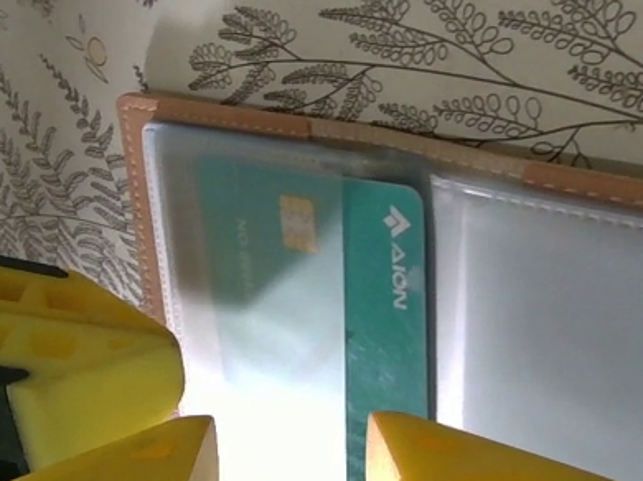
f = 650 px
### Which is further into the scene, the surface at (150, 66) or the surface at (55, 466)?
surface at (150, 66)

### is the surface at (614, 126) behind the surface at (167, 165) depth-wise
No

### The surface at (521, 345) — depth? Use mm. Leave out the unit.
103

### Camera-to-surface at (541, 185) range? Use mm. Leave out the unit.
95

